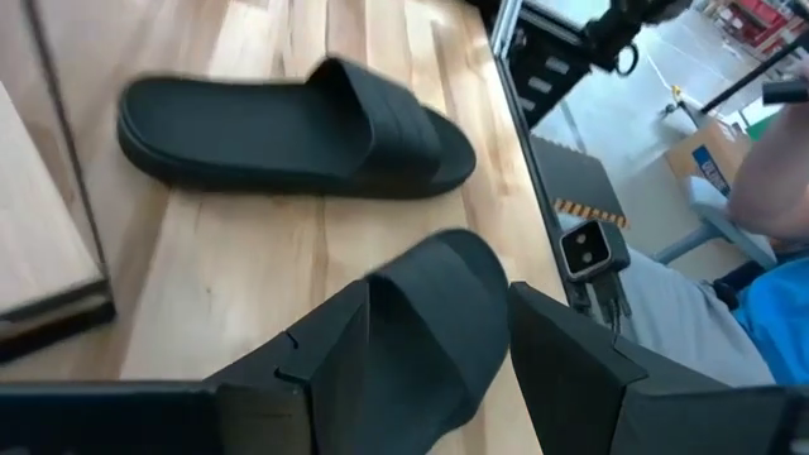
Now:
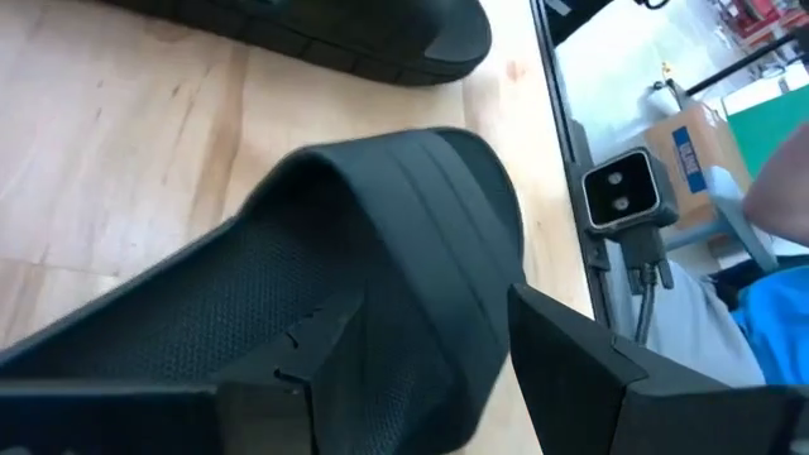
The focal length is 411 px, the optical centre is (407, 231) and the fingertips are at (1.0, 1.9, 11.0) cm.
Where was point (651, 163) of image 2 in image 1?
[604, 227]
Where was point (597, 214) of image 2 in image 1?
[573, 266]
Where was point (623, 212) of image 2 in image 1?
[589, 264]
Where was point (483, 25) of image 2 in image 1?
[469, 152]
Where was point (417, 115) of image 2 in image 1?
[432, 217]
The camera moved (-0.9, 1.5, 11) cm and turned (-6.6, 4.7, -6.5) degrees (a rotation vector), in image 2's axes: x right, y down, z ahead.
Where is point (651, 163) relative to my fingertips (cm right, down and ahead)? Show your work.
Match in image 1: (604, 227)
Lens distortion: small
With the camera's turn undone = (604, 227) rotated by (6.6, -4.7, 6.5) degrees = (567, 200)
Shift in x = 567 - 651 = -84 px
Pixels from centre = 567 - 407 = 160 px
Depth = (focal length * move right - pixels from centre * move ahead) / shift = (411 * (-0.9) - 160 * 11) / (-84) = (-369.9 - 1760) / (-84) = -2129.9 / (-84) = 25.4 cm
Right of the camera ~ 15.3 cm
Down from the camera ~ -4.2 cm
From the fingertips = (right, down, depth) - fingertips = (15.3, -4.2, 25.4) - (1.0, 1.9, 11.0) = (14.3, -6.1, 14.4) cm
Between the fingers? no
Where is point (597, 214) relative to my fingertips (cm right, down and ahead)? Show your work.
Match in image 1: (573, 266)
Lens distortion: small
With the camera's turn undone = (573, 266) rotated by (6.6, -4.7, 6.5) degrees = (532, 234)
Shift in x = 532 - 597 = -65 px
Pixels from centre = 532 - 407 = 125 px
Depth = (focal length * move right - pixels from centre * move ahead) / shift = (411 * (-0.9) - 125 * 11) / (-65) = (-369.9 - 1375) / (-65) = -1744.9 / (-65) = 26.8 cm
Right of the camera = (x - centre x) * depth / focal length = (597 - 407) * 26.8 / 411 = 12.4 cm
Down from the camera = (y - centre y) * depth / focal length = (214 - 231) * 26.8 / 411 = -1.1 cm
From the fingertips = (right, down, depth) - fingertips = (12.4, -1.1, 26.8) - (1.0, 1.9, 11.0) = (11.4, -3.0, 15.8) cm
Between the fingers? no
